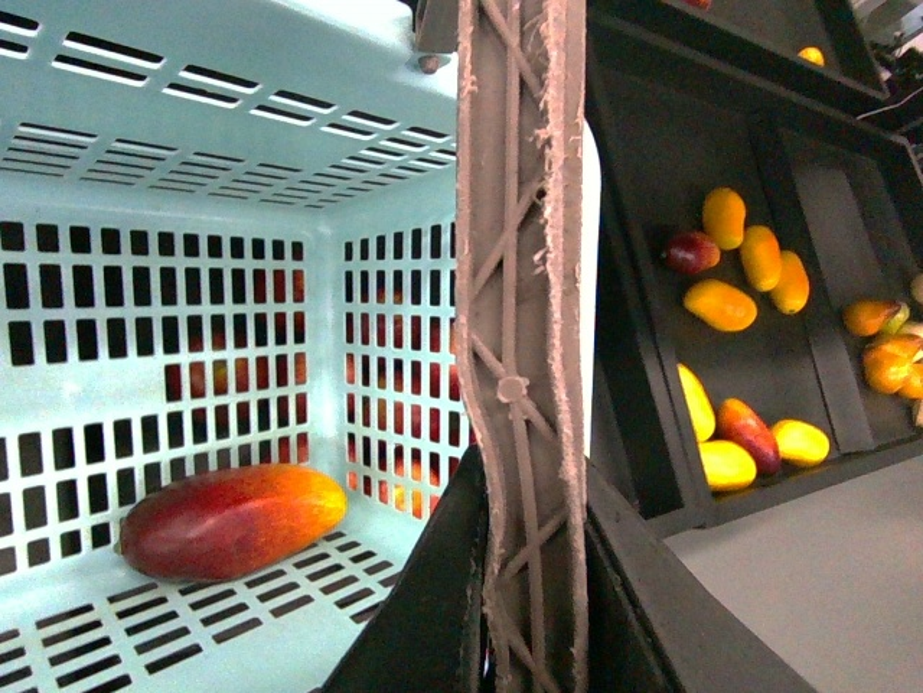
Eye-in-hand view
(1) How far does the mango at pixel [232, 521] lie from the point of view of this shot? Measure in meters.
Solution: 0.302 meters
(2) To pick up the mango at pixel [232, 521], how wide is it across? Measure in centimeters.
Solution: 5.8 centimeters
